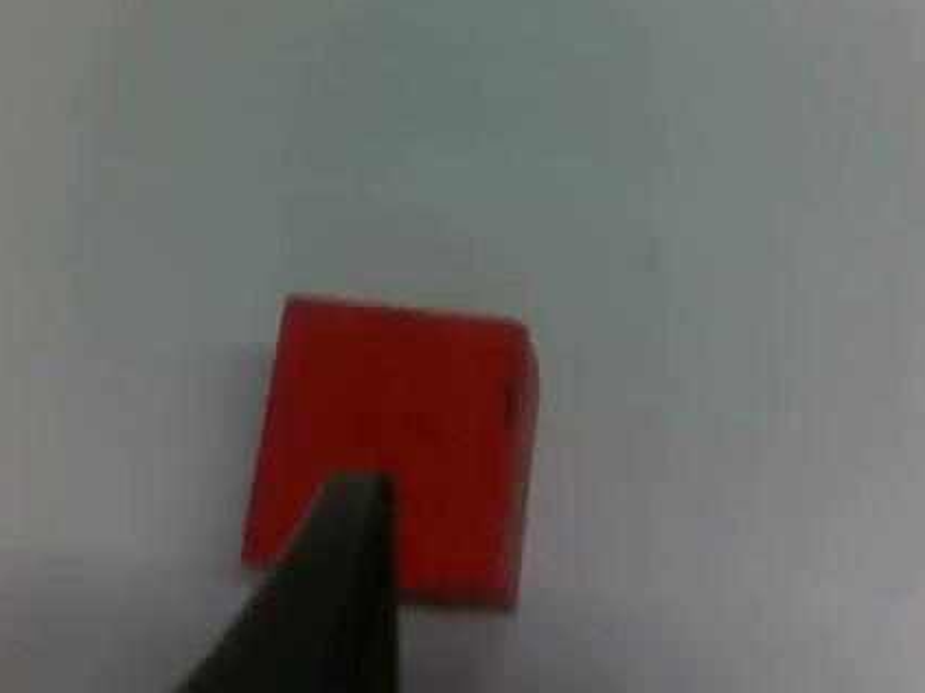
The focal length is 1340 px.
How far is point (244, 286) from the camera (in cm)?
30.6
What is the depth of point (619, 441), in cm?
28.1
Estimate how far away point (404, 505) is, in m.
0.231
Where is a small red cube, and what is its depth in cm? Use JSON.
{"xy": [424, 398], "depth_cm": 23.7}
